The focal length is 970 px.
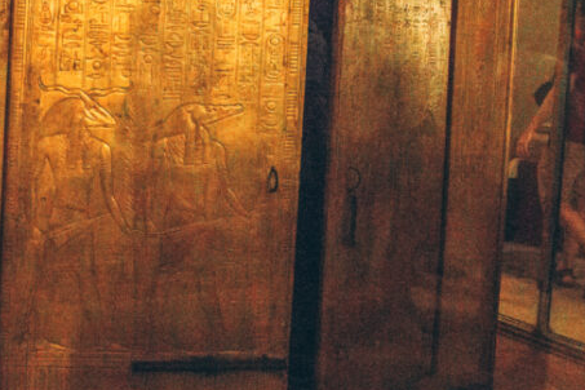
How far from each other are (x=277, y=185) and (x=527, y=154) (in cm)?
248

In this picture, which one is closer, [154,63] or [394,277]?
[154,63]

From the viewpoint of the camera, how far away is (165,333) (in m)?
3.36

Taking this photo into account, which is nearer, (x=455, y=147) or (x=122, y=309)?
(x=122, y=309)

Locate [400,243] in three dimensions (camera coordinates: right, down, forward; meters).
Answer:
(0.43, 0.19, 4.01)

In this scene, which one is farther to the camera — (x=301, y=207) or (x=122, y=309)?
(x=301, y=207)

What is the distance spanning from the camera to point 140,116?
3183 millimetres

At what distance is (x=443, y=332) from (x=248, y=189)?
1316mm

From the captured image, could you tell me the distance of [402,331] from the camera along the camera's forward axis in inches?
161

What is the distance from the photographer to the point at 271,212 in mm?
3441

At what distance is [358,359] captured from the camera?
3.92 metres

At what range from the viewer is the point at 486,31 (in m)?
4.12

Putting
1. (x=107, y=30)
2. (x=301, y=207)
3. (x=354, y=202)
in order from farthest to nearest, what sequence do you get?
(x=301, y=207)
(x=354, y=202)
(x=107, y=30)

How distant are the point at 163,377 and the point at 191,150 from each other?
79cm

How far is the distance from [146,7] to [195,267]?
0.91 meters

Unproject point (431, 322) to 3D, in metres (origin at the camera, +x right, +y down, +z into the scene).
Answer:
(0.58, 0.53, 4.22)

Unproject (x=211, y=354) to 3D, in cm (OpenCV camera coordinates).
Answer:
(-29, 55, 344)

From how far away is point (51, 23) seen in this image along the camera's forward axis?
2994 millimetres

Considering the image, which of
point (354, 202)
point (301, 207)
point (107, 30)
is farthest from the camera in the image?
point (301, 207)

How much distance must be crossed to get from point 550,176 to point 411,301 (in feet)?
4.86

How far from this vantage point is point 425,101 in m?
3.98

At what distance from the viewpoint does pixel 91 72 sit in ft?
10.1

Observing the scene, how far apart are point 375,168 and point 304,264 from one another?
90 centimetres
